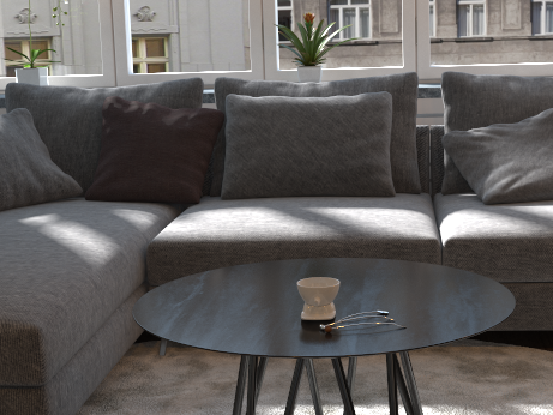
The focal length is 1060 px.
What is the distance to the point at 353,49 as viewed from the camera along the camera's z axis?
195ft

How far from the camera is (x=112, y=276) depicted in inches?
123

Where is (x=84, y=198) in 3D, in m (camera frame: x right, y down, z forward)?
(-0.75, -0.03, 4.18)

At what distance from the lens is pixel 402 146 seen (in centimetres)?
413

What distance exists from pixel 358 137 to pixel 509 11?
179 feet

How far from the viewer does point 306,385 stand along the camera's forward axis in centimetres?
318

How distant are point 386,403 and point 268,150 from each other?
1.33m

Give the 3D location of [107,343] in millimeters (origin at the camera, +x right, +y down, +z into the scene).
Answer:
(-482, 389, 3035)

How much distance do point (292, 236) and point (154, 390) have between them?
2.17 feet

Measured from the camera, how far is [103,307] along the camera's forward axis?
2989 millimetres

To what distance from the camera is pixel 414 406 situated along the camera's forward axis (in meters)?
2.40

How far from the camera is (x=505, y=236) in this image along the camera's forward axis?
131 inches

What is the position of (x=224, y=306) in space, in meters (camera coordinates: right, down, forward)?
(-0.11, 0.22, 2.34)

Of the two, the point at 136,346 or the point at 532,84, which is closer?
the point at 136,346

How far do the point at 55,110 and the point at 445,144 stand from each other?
156 cm

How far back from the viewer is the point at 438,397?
3035 millimetres

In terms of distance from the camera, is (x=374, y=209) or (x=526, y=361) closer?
(x=526, y=361)

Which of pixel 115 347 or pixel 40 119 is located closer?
pixel 115 347

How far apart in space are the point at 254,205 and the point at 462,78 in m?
1.00

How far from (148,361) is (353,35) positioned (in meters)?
57.0

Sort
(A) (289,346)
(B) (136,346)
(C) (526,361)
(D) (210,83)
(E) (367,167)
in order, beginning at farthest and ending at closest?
(D) (210,83) > (E) (367,167) > (B) (136,346) > (C) (526,361) > (A) (289,346)

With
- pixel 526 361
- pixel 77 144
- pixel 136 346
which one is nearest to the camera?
pixel 526 361

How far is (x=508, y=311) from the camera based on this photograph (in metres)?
2.21
